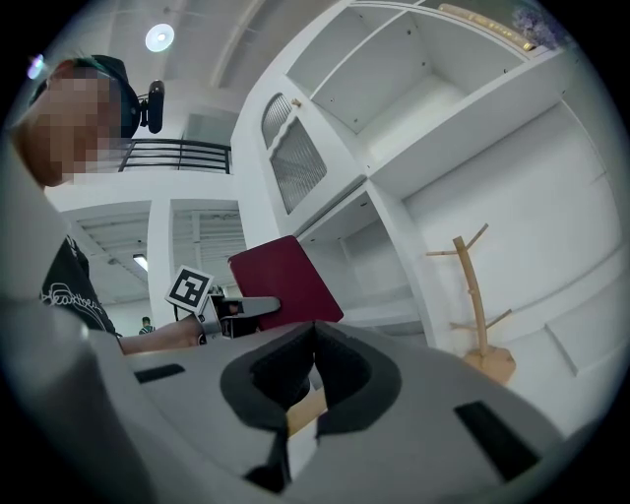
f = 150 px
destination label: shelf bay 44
Who's farther from the camera here, the surface at x=189, y=202 or the surface at x=205, y=311? The surface at x=189, y=202.
Tell me: the surface at x=264, y=211 or the surface at x=267, y=120, which is nearer the camera? The surface at x=267, y=120.
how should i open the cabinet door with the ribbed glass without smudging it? pull gently by its little knob
How far back from the lens is the book near x=286, y=281? 11.0 inches.
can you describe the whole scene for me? it's a fisheye view inside a bright room with tall white shelving, a wooden peg stand and a dark red flat item held in a gripper. a person wearing a cap and a dark top with white lettering is on the left. behind them there's a black railing on an upper level and lights on the ceiling.
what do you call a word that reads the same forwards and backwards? a palindrome
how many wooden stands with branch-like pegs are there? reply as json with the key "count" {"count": 1}
what depth is the surface at x=203, y=311 at 7.1 inches.
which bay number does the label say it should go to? bay 44
